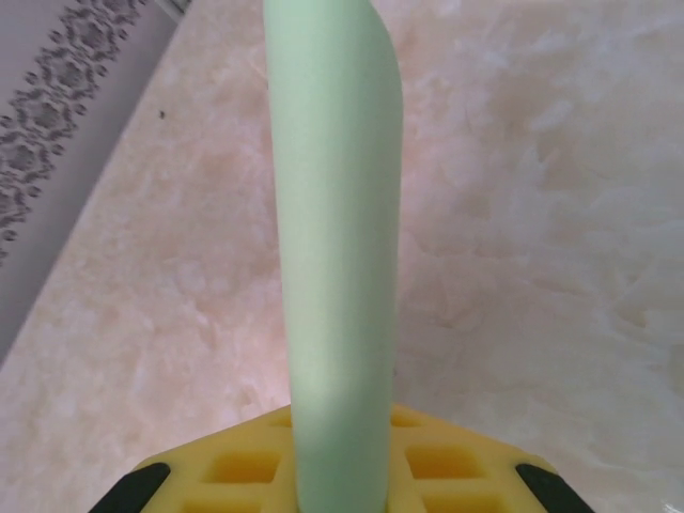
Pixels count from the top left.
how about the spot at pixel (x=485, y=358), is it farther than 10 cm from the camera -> Yep
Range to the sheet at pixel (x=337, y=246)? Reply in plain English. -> Around 5.0 cm.
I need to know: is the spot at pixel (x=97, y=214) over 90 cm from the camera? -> Nope
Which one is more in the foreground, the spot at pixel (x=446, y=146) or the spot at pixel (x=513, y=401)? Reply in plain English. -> It's the spot at pixel (x=513, y=401).
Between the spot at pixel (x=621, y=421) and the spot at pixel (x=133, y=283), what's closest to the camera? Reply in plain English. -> It looks like the spot at pixel (x=621, y=421) is nearer.
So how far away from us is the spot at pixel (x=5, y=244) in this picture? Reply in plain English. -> Maybe 48.5 cm.
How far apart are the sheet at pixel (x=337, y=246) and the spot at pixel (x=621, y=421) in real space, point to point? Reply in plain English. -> Best guess: 19.1 cm.
